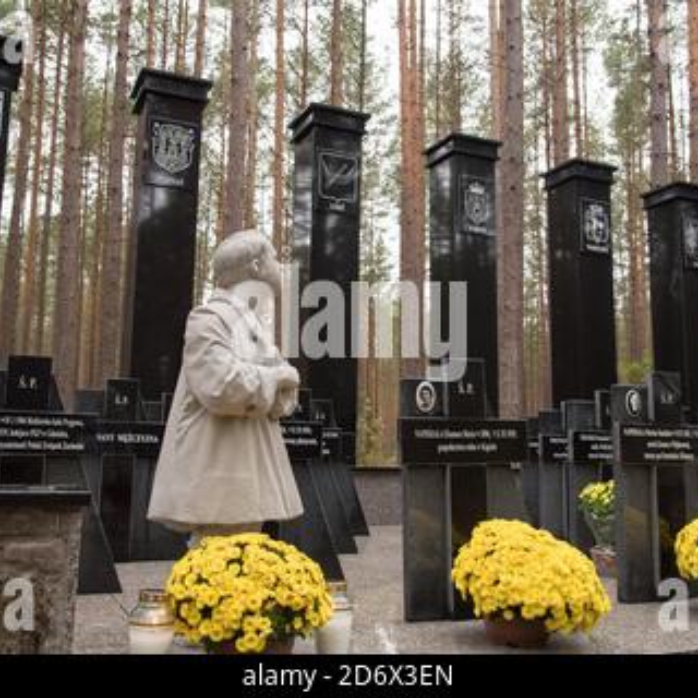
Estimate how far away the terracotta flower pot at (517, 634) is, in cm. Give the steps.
Endpoints: (486, 631), (549, 635)
True span ≈ 33.7 cm
Apparent span = √((549 − 486)² + (635 − 631)²) = 63 px
Focal length ≈ 760 px
Depth = focal length × true span / apparent span = 760 × 33.7 / 63 = 406.5 cm
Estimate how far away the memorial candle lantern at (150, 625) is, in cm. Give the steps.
Endpoints: (150, 588), (150, 653)
True span ≈ 28.3 cm
Apparent span = 653 − 588 = 65 px
Depth = focal length × true span / apparent span = 760 × 28.3 / 65 = 330.9 cm
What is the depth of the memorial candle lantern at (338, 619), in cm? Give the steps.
Endpoints: (338, 581), (330, 654)
True span ≈ 33.6 cm
Apparent span = √((338 − 330)² + (654 − 581)²) = 73 px
Depth = focal length × true span / apparent span = 760 × 33.6 / 73 = 349.8 cm
